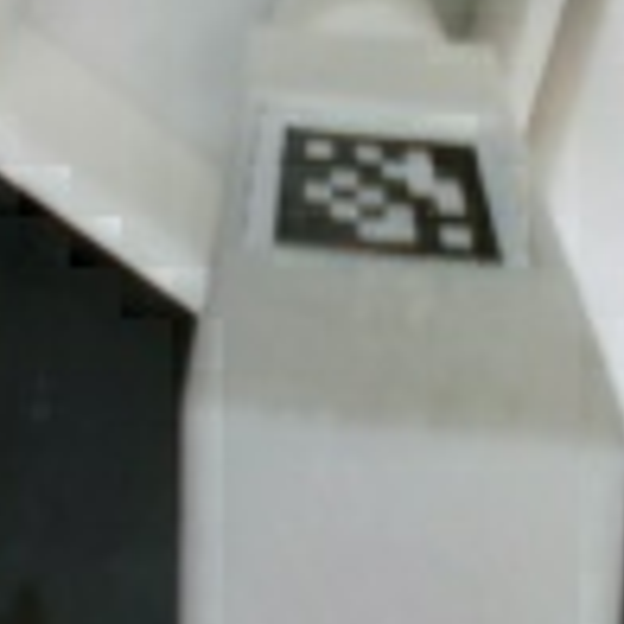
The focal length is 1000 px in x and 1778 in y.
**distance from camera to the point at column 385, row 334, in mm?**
The camera is 75mm from the point at column 385, row 334.

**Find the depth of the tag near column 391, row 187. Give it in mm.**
The tag near column 391, row 187 sits about 93mm away.

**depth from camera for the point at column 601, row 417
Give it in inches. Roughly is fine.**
Its depth is about 3in.

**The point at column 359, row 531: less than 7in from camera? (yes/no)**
yes

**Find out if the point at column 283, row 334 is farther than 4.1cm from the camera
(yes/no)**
yes

